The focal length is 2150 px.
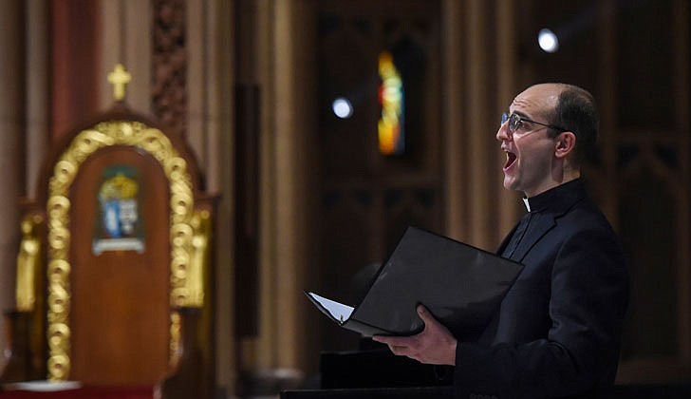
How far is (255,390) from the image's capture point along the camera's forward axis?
1220cm

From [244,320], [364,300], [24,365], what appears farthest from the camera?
[244,320]

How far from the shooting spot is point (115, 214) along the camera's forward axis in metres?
10.7

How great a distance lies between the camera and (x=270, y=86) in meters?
12.5

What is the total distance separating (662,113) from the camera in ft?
44.5

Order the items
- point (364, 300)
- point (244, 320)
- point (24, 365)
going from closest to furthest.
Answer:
point (364, 300) → point (24, 365) → point (244, 320)

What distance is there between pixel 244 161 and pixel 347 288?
127 centimetres

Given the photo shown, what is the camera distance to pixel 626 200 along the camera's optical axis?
13469 millimetres

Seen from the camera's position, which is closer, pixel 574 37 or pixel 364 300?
pixel 364 300

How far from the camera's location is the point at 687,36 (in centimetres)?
1341

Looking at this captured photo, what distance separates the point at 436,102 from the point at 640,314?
183 centimetres

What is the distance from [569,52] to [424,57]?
91 centimetres

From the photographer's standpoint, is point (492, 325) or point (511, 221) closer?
point (492, 325)

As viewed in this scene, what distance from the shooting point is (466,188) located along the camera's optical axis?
12.9 metres

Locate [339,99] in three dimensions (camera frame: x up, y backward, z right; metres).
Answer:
(0.62, -13.37, -0.04)

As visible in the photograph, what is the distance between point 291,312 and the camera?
12.4 meters

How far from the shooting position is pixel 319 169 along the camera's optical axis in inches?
526

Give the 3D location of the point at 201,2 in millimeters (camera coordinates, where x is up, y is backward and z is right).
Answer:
(1103, -12023, -805)

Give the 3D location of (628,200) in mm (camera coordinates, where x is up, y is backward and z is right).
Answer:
(-9, -13469, 1777)

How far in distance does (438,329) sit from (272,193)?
8556 mm

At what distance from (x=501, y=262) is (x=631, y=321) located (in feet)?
31.6

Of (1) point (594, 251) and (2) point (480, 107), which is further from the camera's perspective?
(2) point (480, 107)

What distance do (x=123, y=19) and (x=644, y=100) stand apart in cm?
349
